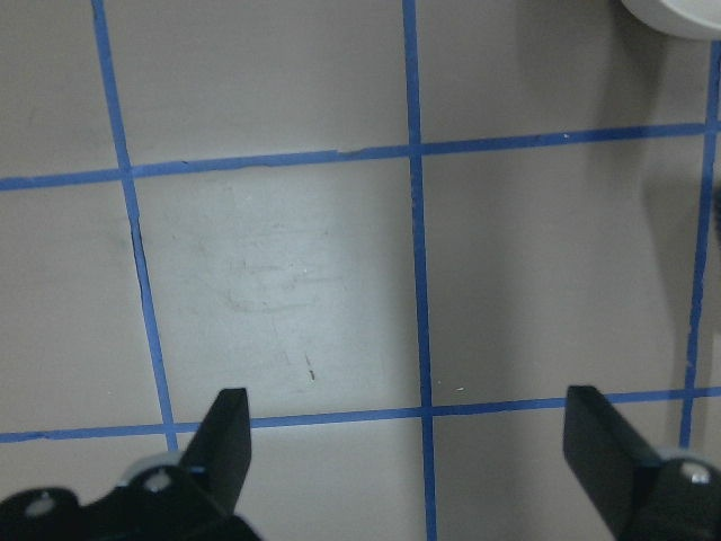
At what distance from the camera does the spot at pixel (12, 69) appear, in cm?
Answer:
About 41.4 centimeters
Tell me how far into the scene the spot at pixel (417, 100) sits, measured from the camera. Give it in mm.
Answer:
About 421 millimeters
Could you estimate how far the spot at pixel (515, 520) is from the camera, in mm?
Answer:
About 511 millimeters
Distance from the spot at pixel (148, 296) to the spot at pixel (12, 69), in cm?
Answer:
About 20.8 centimeters
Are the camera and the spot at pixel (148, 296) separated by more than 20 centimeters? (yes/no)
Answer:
Yes
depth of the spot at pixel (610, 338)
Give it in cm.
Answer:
About 46.8 centimeters
